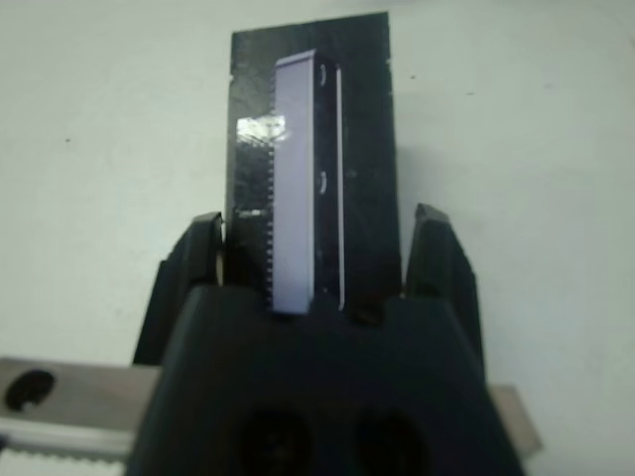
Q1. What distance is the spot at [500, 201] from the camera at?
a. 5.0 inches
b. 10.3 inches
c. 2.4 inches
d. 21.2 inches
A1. a

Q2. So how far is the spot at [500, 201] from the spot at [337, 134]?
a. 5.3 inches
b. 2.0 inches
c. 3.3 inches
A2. c

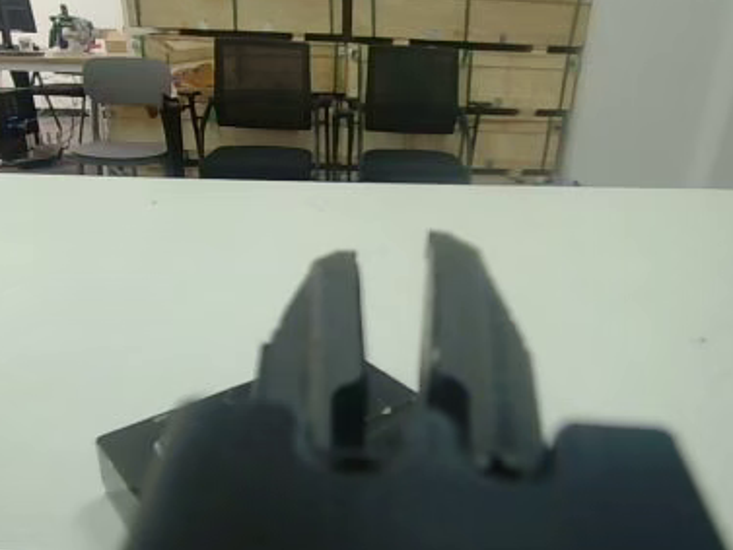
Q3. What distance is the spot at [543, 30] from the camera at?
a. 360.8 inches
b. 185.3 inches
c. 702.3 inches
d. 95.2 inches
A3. d

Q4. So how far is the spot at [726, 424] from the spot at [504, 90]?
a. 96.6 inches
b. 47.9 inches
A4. a

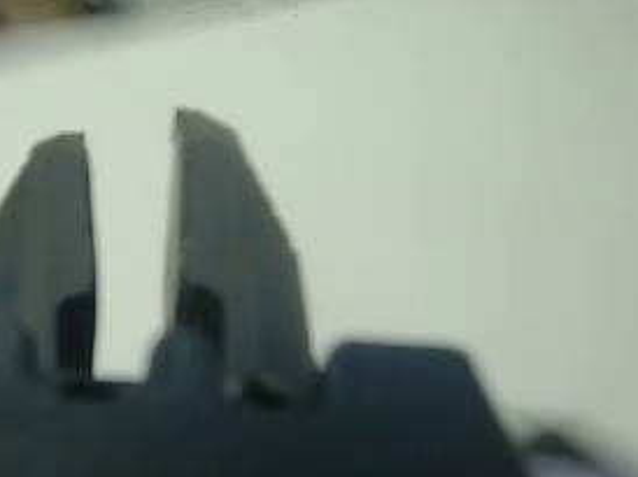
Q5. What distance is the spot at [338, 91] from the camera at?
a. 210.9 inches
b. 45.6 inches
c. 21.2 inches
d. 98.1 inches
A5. c

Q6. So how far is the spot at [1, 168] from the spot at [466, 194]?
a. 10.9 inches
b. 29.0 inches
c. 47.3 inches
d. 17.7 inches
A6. a

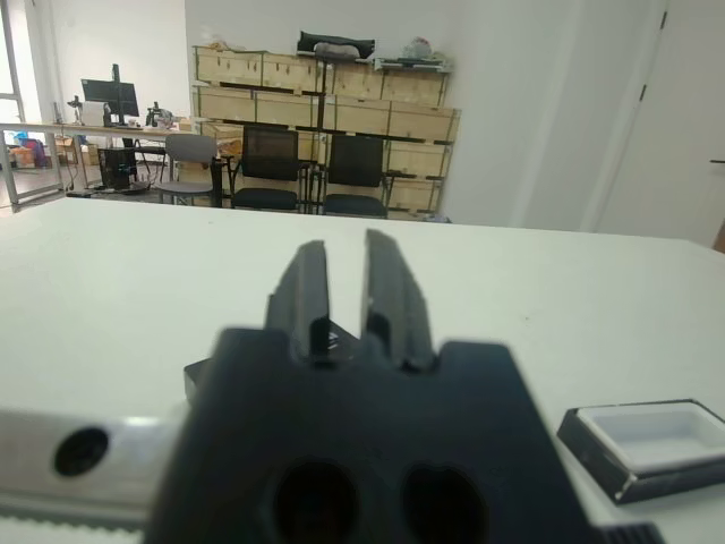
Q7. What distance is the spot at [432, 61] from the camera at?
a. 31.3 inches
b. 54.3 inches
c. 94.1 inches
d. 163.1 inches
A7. c

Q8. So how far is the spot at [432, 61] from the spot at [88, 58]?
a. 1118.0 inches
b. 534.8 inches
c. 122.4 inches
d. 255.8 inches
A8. c

